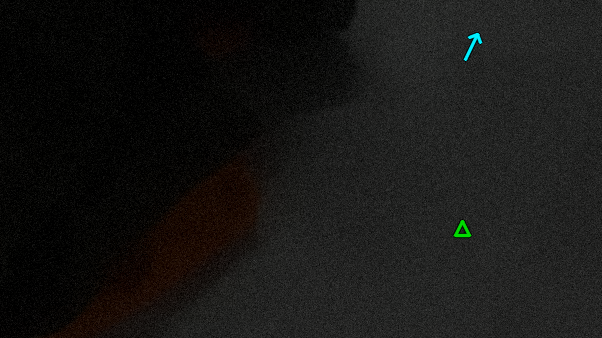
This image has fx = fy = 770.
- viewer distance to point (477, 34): 19.5cm.
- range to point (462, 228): 17.5cm.
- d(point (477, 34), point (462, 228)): 5.2cm.
